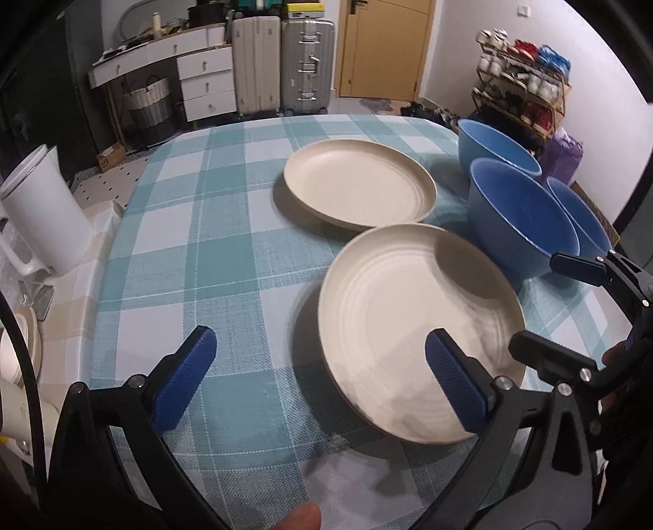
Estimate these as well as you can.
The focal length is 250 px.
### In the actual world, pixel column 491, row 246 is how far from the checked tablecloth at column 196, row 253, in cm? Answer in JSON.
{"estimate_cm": 38.0}

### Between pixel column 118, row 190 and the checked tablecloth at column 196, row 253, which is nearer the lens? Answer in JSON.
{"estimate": "checked tablecloth at column 196, row 253"}

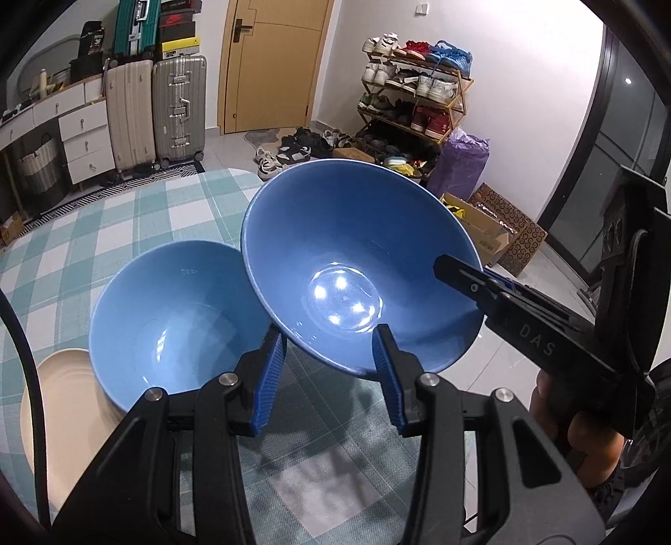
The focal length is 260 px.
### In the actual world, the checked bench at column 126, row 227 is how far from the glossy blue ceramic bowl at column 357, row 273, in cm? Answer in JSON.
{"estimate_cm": 52.8}

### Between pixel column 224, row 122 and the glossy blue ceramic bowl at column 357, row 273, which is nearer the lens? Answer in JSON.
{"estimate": "glossy blue ceramic bowl at column 357, row 273"}

